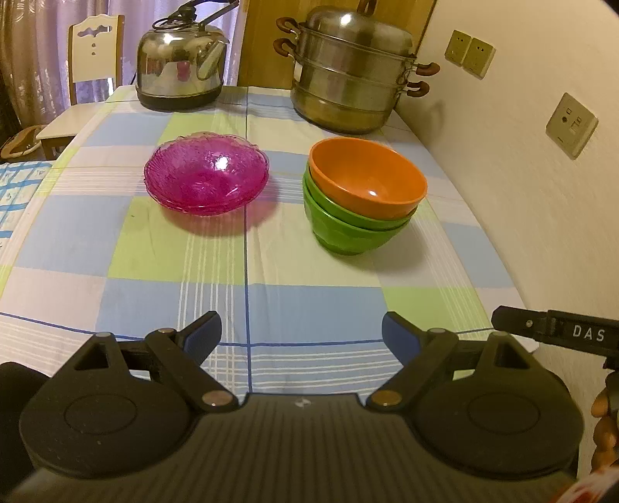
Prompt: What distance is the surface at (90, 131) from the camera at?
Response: 46.3 centimetres from the camera.

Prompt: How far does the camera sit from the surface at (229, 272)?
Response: Maybe 33.6 centimetres.

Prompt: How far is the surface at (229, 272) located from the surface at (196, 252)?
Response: approx 5.2 centimetres

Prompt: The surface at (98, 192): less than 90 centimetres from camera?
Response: yes

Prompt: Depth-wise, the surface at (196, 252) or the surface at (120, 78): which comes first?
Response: The surface at (196, 252), it seems.

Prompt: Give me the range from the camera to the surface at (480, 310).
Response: 36.9 centimetres, roughly.

